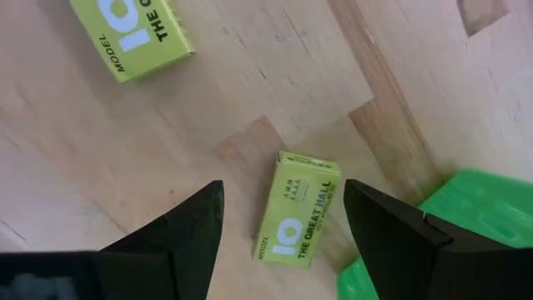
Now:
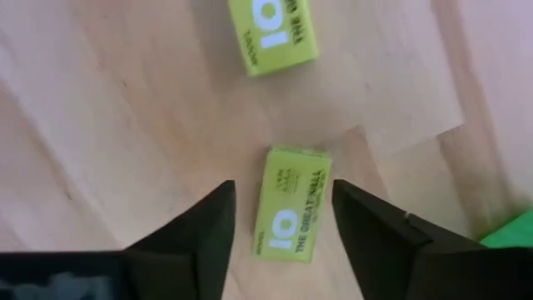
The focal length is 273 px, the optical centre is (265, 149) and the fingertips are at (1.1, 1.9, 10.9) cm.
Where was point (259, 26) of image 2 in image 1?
[113, 27]
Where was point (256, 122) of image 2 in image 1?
[152, 128]
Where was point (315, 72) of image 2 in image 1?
[202, 66]
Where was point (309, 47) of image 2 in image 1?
[178, 42]
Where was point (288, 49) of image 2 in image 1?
[154, 48]
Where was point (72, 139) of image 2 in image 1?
out of view
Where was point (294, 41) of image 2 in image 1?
[158, 38]
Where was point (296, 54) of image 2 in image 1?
[165, 52]
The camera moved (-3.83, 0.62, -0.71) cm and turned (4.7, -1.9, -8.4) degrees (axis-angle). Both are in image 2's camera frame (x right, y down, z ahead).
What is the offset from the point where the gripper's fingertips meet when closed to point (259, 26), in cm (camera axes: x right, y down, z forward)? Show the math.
Match in image 1: (113, 27)
Lens distortion: small
Without the rotation = (113, 27) rotated by (-4.7, 1.9, 8.4) degrees = (146, 36)
Shift in x = 146 − 259 = -113 px
Pixels from centre = 146 − 265 = -119 px
Depth = (focal length × move right − pixels from centre × move ahead) ÷ shift = (273 × (-3.83) − (-119) × (-0.71)) ÷ (-113) = (-1045.59 − 84.49) ÷ (-113) = -1130.08 ÷ (-113) = 10.0 cm
Right of the camera = (x − centre x) × depth ÷ focal length = (259 − 265) × 10.0 ÷ 273 = -0.2 cm
Down from the camera = (y − centre y) × depth ÷ focal length = (26 − 149) × 10.0 ÷ 273 = -4.5 cm
From the fingertips = (right, down, depth) − fingertips = (-0.2, -4.5, 10.0) − (1.1, 1.9, 10.9) = (-1.3, -6.4, -0.9) cm
Between the fingers? no
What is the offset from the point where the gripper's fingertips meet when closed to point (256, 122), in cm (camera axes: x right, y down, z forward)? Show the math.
Match in image 1: (152, 128)
Lens distortion: small
Without the rotation = (152, 128) rotated by (-4.7, 1.9, 8.4) degrees = (166, 135)
Shift in x = 166 − 256 = -90 px
Pixels from centre = 166 − 265 = -99 px
Depth = (focal length × move right − pixels from centre × move ahead) ÷ shift = (273 × (-3.83) − (-99) × (-0.71)) ÷ (-90) = (-1045.59 − 70.29) ÷ (-90) = -1115.88 ÷ (-90) = 12.4 cm
Right of the camera = (x − centre x) × depth ÷ focal length = (256 − 265) × 12.4 ÷ 273 = -0.4 cm
Down from the camera = (y − centre y) × depth ÷ focal length = (122 − 149) × 12.4 ÷ 273 = -1.2 cm
From the fingertips = (right, down, depth) − fingertips = (-0.4, -1.2, 12.4) − (1.1, 1.9, 10.9) = (-1.5, -3.1, 1.5) cm
Between the fingers? no
